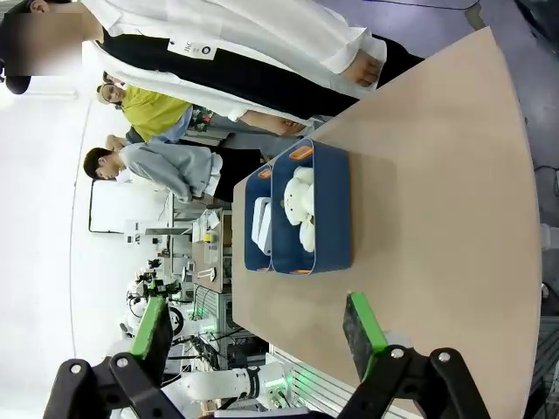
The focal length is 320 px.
Q: depth from camera for the spot at pixel (231, 75)
[centimetres] Round it.
A: 70 cm.
Q: What is the Euclidean distance between the spot at pixel (51, 344) and the spot at pixel (467, 334) in centimetres? Round it.
A: 540 cm.
Q: I want to know how far the spot at pixel (162, 401) is from the camera. [centimetres] Round it.
A: 7 cm.
Q: Please tell me the depth of the spot at pixel (51, 344) as seen from the camera. [centimetres] Round it.
A: 371 cm.
